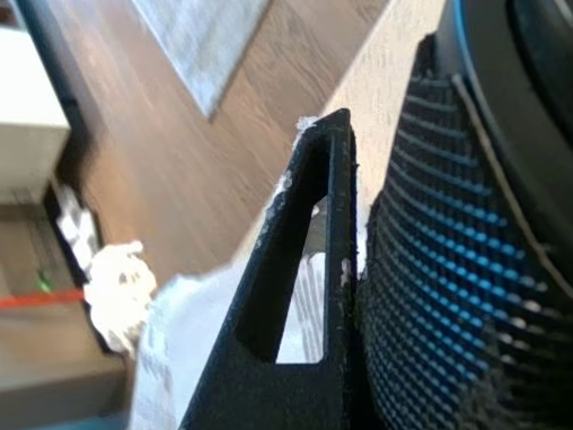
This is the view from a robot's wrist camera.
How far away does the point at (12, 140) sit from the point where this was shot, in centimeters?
263.3
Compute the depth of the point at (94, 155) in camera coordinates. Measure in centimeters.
277.0
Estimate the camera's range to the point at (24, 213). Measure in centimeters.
290.6
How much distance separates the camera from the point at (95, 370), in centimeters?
253.9
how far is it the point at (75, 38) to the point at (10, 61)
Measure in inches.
10.1
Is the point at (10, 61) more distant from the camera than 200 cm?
yes
